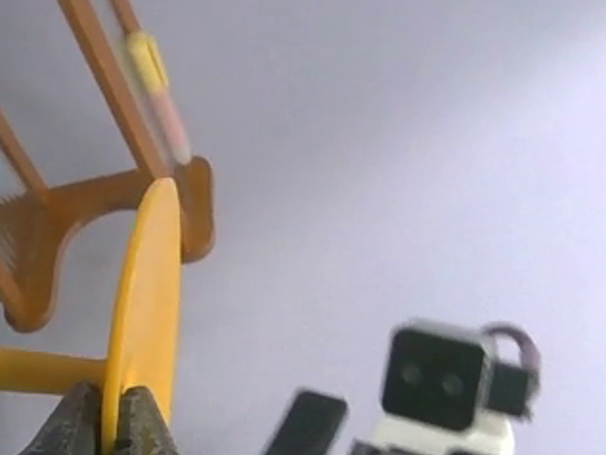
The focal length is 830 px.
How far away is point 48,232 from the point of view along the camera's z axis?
0.686 m

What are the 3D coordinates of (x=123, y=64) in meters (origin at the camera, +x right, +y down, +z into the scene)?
(-0.123, -0.111, 0.561)

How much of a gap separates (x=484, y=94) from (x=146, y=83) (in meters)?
0.379

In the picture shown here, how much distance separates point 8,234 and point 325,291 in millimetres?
341

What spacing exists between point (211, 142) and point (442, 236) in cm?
25.1

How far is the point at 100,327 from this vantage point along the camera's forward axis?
0.870 metres

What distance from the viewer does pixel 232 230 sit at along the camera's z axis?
33.95 inches

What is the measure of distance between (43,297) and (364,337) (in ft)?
1.114

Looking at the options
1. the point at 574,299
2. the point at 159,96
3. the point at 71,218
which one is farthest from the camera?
the point at 574,299

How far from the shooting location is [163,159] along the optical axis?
2.001ft

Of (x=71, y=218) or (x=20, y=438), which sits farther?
(x=20, y=438)

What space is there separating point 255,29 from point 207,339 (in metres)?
0.324

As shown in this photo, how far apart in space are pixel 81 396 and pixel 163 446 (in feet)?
0.086

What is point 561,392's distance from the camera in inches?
32.32

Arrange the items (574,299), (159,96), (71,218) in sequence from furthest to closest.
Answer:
(574,299) → (71,218) → (159,96)

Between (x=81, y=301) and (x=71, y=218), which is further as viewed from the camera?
(x=81, y=301)

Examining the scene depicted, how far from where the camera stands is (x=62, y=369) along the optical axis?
14.6 cm

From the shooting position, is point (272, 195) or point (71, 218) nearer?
point (71, 218)

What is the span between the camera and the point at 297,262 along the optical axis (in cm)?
85.3

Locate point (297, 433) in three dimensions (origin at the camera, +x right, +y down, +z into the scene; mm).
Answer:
(-3, 83, 332)

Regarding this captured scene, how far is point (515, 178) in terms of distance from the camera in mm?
837

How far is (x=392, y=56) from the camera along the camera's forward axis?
85.6 centimetres

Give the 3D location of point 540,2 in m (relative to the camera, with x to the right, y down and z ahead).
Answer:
(0.215, -0.208, 0.844)
